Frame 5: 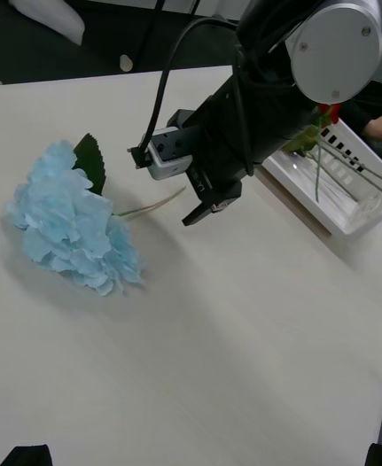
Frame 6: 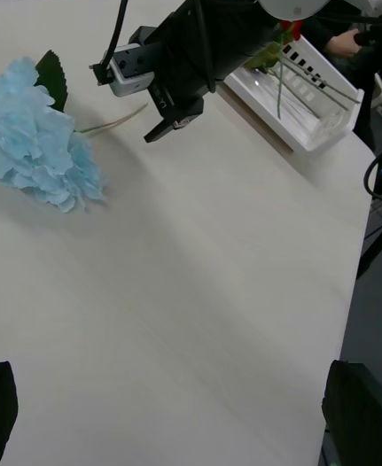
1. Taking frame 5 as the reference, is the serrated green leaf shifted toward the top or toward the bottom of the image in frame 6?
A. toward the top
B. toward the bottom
A
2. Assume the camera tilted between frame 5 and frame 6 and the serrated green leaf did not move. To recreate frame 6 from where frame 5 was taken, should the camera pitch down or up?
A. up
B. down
B
